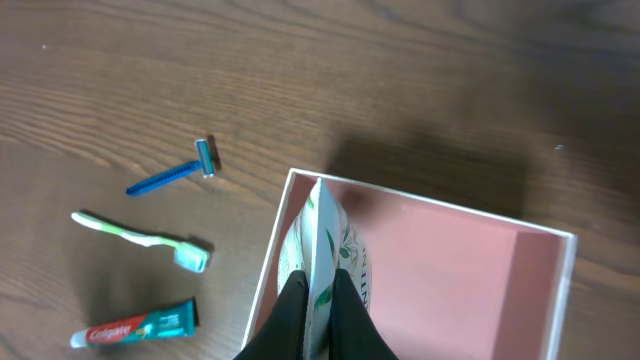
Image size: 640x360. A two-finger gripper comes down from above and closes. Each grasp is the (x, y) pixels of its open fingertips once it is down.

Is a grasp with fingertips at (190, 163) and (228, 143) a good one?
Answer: Yes

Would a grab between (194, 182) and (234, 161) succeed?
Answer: Yes

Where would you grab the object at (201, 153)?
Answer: [[198, 165], [223, 154]]

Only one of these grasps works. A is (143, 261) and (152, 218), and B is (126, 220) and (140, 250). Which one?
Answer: A

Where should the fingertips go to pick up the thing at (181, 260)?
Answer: [[135, 250], [144, 223]]

